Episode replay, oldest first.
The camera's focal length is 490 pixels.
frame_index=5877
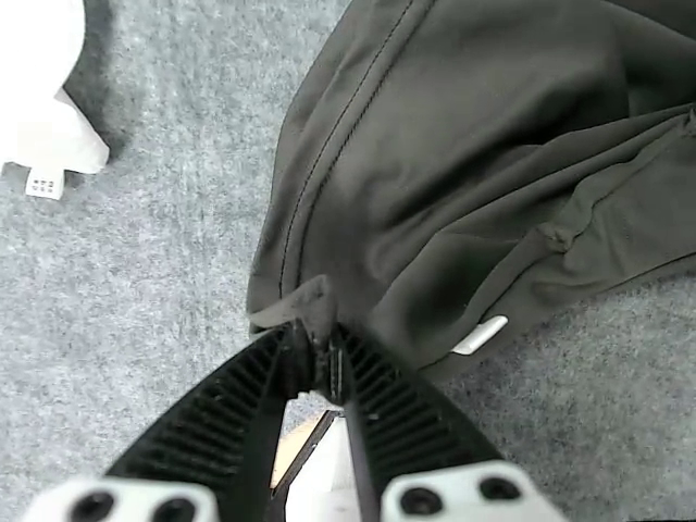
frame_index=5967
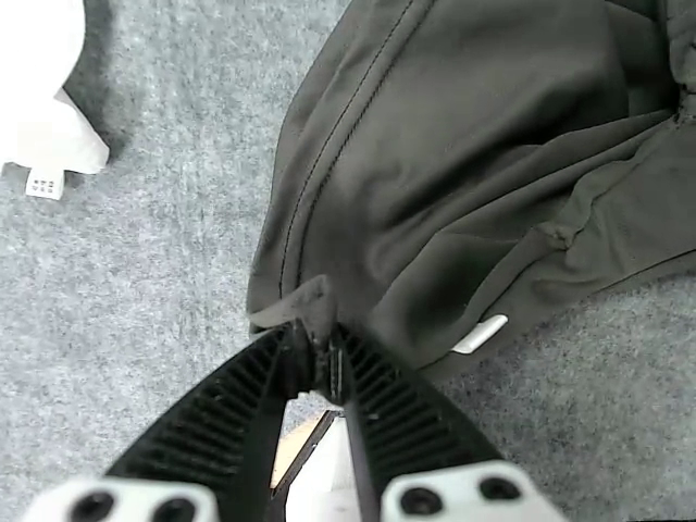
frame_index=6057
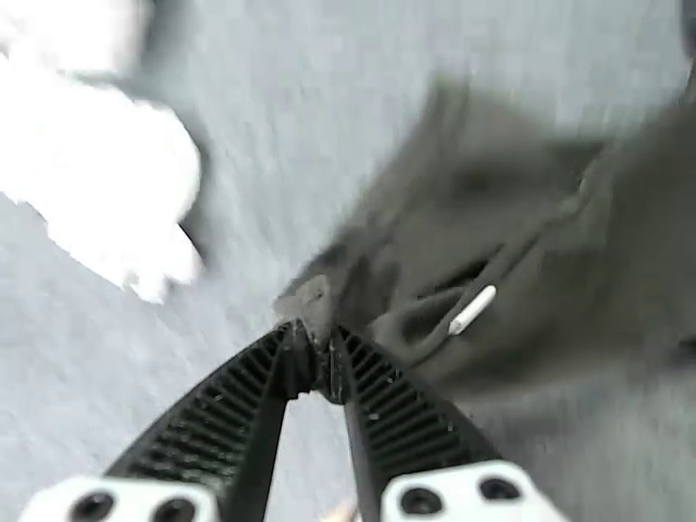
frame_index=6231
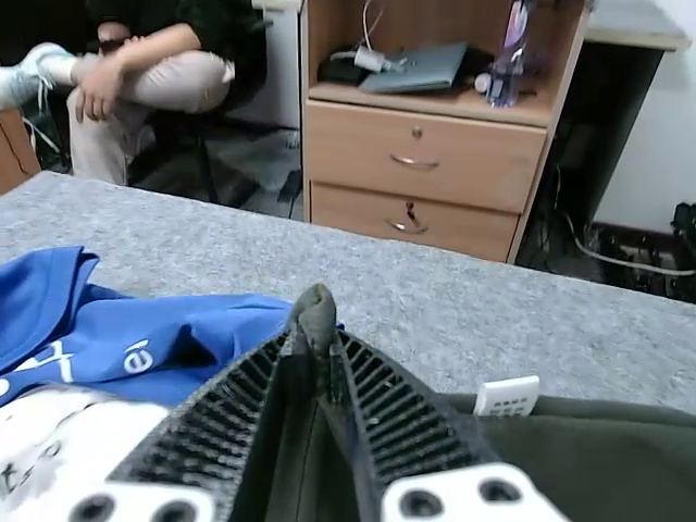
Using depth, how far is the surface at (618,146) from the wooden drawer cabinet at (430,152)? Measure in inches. 21.2 inches
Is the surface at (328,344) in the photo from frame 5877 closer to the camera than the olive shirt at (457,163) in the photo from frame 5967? yes
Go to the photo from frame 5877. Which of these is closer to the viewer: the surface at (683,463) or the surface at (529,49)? the surface at (529,49)
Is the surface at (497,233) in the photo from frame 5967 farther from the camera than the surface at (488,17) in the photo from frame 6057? no
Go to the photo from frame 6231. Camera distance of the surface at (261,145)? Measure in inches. 74.9 inches
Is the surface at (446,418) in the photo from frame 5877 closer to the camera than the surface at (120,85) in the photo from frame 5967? yes
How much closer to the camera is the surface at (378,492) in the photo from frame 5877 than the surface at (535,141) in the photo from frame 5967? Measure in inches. 4.4 inches
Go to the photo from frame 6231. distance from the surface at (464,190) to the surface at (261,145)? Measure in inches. 41.1 inches
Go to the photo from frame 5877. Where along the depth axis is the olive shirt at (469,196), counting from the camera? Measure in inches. 7.4 inches
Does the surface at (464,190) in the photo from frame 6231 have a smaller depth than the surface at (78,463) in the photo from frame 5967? no
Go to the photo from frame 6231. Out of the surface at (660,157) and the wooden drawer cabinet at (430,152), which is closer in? the wooden drawer cabinet at (430,152)
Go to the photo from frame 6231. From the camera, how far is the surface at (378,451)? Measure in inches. 3.4 inches
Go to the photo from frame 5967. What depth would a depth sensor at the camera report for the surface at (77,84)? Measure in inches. 8.2 inches
